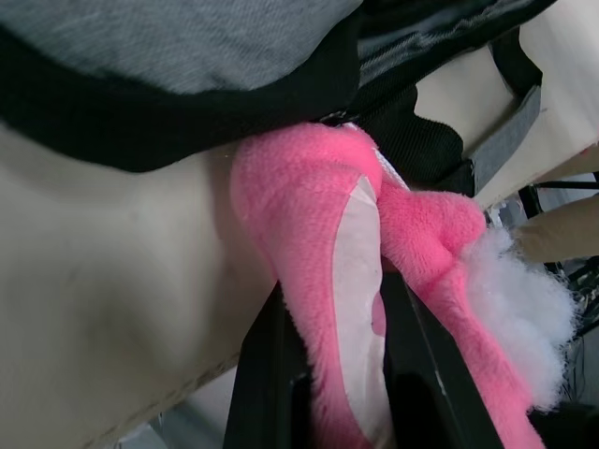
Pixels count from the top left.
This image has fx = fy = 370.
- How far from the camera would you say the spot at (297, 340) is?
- 6.1 cm
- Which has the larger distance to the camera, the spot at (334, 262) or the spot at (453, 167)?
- The spot at (453, 167)
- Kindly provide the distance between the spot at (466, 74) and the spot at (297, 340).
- 16.0 cm
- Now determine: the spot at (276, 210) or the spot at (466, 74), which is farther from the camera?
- The spot at (466, 74)
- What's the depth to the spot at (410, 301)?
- 6.8 cm
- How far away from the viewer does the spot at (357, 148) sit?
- 8.3 cm
